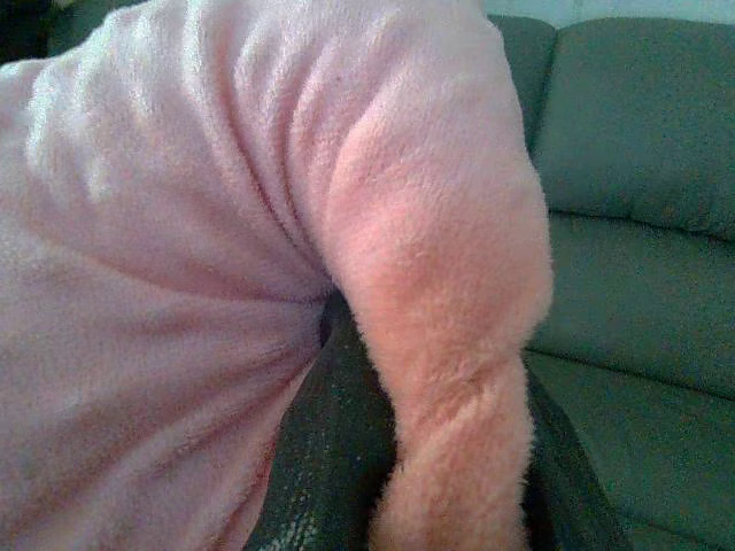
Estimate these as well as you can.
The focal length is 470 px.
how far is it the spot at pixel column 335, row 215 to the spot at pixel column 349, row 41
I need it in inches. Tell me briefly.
Best guess: 1.2 in.
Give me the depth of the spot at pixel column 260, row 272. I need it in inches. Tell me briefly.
Estimated at 3.8 in.
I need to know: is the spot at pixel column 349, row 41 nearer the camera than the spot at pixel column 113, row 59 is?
yep
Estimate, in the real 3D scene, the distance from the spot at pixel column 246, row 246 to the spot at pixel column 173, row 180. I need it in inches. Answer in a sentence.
It's about 0.7 in.
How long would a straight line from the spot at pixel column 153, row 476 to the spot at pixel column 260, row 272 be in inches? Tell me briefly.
Approximately 1.6 in.
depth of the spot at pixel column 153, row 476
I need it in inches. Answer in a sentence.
The spot at pixel column 153, row 476 sits about 3.2 in away.
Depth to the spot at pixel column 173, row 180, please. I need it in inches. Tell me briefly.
Maybe 3.6 in.
